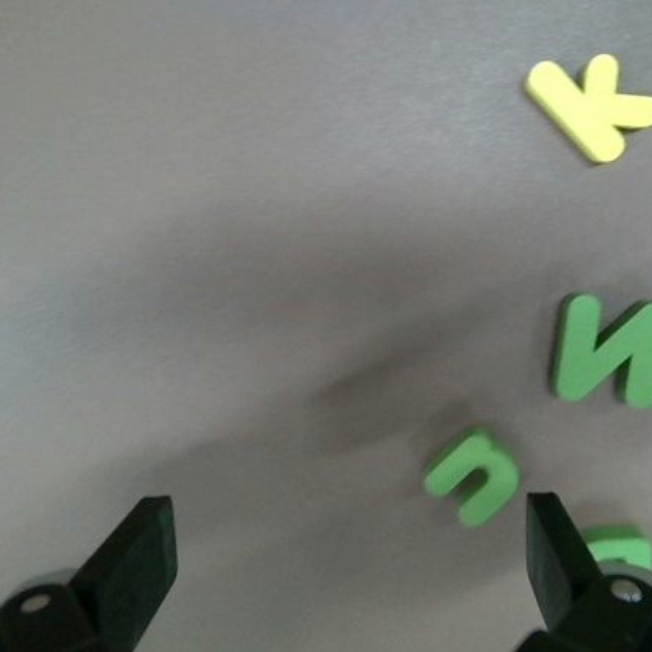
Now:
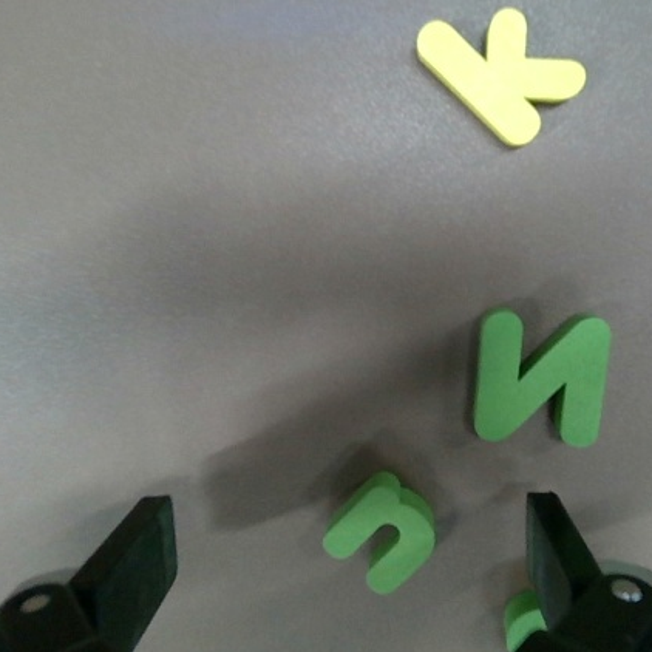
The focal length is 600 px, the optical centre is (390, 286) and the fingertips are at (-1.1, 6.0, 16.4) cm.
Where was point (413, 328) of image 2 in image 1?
[504, 306]
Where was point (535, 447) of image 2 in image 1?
[604, 406]
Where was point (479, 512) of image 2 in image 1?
[555, 459]
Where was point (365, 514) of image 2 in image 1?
[460, 459]
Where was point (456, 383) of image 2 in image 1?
[543, 352]
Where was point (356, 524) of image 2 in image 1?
[452, 468]
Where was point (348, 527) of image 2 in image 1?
[445, 470]
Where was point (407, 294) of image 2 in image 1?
[497, 279]
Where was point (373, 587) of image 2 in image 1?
[464, 521]
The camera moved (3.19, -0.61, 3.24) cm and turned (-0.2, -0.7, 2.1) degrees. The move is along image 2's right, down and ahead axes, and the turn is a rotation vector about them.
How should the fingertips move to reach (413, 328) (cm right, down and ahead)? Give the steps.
In image 1: (504, 306)
Lens distortion: small
With the camera's turn undone = (504, 306) rotated by (0.2, 0.7, -2.1) degrees = (512, 300)
Parallax in x = 512 - 413 = 99 px
Pixels from centre = 512 - 390 = 122 px
Depth = (focal length × move right - pixels from centre × move ahead) / parallax = (600 × 3.19 - 122 × 3.24) / 99 = (1914 - 395.28) / 99 = 1518.72 / 99 = 15.3 cm
Right of the camera = (x - centre x) × depth / focal length = (413 - 390) × 15.3 / 600 = 0.6 cm
Down from the camera = (y - centre y) × depth / focal length = (328 - 286) × 15.3 / 600 = 1.1 cm
Offset = (right, down, depth) - fingertips = (0.6, 1.1, 15.3) - (-1.1, 6.0, 16.4) = (1.7, -4.9, -1.1) cm
Would the fingertips close on that exact spot? no
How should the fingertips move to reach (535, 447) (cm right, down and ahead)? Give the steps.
In image 1: (604, 406)
Lens distortion: small
With the camera's turn undone = (604, 406) rotated by (0.2, 0.7, -2.1) degrees = (616, 396)
Parallax in x = 616 - 535 = 81 px
Pixels from centre = 616 - 390 = 226 px
Depth = (focal length × move right - pixels from centre × move ahead) / parallax = (600 × 3.19 - 226 × 3.24) / 81 = (1914 - 732.24) / 81 = 1181.76 / 81 = 14.6 cm
Right of the camera = (x - centre x) × depth / focal length = (535 - 390) × 14.6 / 600 = 3.5 cm
Down from the camera = (y - centre y) × depth / focal length = (447 - 286) × 14.6 / 600 = 3.9 cm
Offset = (right, down, depth) - fingertips = (3.5, 3.9, 14.6) - (-1.1, 6.0, 16.4) = (4.6, -2.1, -1.8) cm
Would the fingertips close on that exact spot? no
